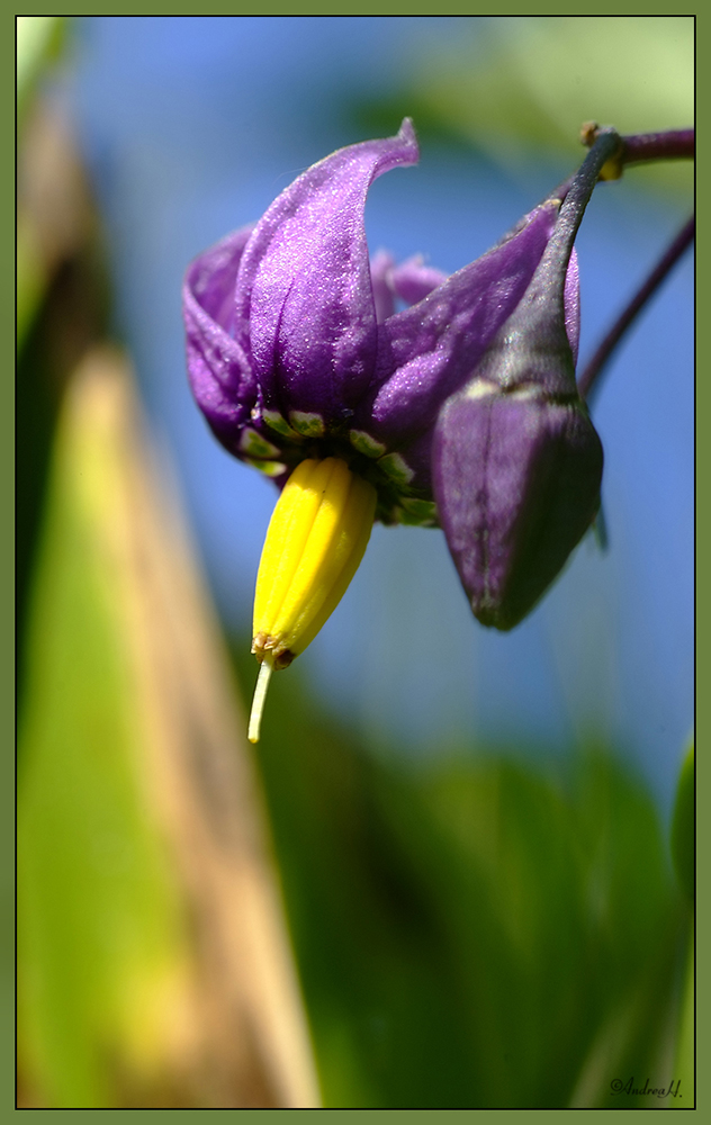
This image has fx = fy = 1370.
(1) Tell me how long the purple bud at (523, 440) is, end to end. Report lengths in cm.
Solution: close to 1.3 centimeters
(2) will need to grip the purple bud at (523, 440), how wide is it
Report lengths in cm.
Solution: It measures about 0.4 centimeters.
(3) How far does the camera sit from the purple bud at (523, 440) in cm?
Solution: Roughly 3.4 centimeters from the viewpoint.
